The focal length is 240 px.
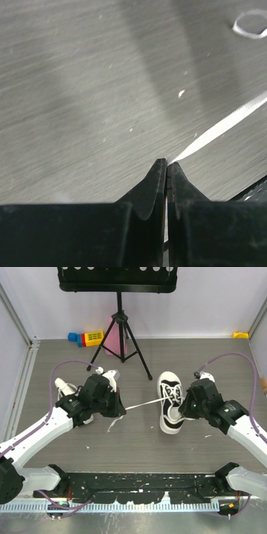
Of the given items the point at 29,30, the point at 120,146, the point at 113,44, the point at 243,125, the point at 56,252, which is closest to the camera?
the point at 56,252

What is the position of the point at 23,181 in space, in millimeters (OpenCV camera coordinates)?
(-115, 51, 274)

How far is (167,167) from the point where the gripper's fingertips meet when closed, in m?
0.021

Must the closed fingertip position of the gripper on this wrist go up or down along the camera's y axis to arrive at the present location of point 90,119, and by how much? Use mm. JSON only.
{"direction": "up", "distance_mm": 34}

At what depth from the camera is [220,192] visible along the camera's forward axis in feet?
1.194

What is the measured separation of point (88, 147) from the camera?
0.949 ft

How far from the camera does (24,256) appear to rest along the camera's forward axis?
32 mm

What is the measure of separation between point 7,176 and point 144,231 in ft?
0.844

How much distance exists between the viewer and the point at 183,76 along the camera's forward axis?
1.027ft

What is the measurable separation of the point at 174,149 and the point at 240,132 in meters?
0.118

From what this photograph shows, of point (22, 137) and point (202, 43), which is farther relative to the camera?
point (202, 43)

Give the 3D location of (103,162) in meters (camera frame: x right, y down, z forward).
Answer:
(-0.035, 0.035, 0.297)

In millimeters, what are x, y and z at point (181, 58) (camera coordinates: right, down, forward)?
(62, -98, 308)

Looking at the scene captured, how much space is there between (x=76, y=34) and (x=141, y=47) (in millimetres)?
74

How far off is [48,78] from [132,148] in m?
0.122

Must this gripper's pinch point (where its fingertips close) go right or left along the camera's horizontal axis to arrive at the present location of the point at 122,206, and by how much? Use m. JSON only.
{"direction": "left", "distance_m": 0.021}

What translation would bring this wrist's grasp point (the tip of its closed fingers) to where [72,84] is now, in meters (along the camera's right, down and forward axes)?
(-0.084, -0.072, 0.125)

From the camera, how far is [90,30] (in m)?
0.270

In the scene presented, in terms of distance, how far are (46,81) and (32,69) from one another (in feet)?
0.056

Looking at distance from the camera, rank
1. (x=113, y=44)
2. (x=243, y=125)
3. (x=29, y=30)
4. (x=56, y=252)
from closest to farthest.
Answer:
1. (x=56, y=252)
2. (x=29, y=30)
3. (x=113, y=44)
4. (x=243, y=125)

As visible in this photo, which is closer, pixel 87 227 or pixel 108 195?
pixel 87 227

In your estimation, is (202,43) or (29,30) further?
(202,43)

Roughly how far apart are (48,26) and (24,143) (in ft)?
0.401

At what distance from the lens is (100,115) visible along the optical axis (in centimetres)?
28.7

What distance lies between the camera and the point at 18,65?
0.837ft

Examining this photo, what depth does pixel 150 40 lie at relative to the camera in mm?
292

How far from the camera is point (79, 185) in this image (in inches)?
11.52
